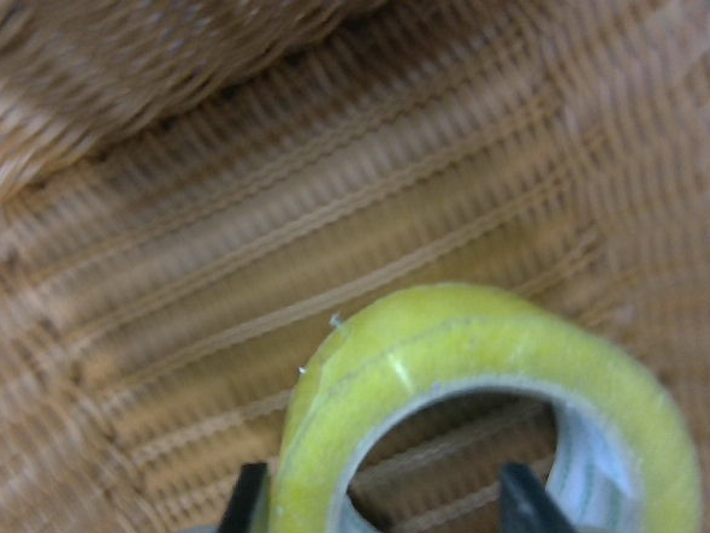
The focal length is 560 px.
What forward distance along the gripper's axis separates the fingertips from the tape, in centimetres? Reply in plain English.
0.6 cm more.
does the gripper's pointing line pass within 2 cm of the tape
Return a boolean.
false
